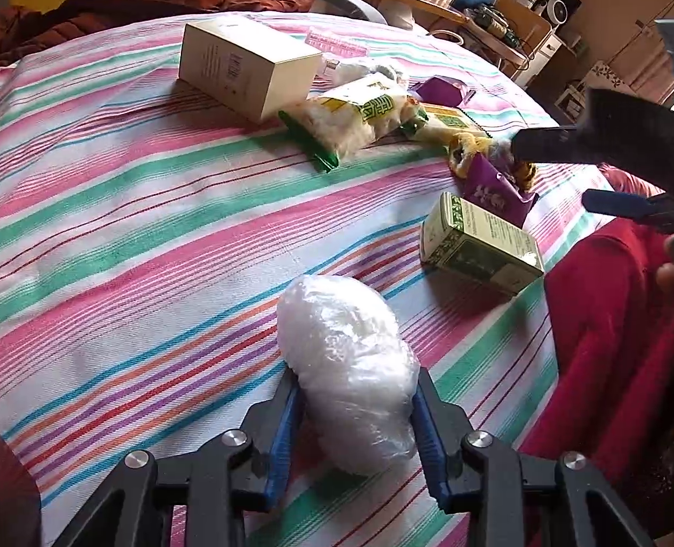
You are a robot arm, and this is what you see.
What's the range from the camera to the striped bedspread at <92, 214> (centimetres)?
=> 13.3 cm
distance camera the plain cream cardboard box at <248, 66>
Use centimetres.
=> 17.8 cm
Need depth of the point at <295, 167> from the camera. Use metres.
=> 0.195 m
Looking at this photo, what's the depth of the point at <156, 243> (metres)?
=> 0.138 m
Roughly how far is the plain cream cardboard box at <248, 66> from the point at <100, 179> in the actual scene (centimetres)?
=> 11.4 cm
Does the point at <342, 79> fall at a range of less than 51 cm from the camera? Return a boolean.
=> true
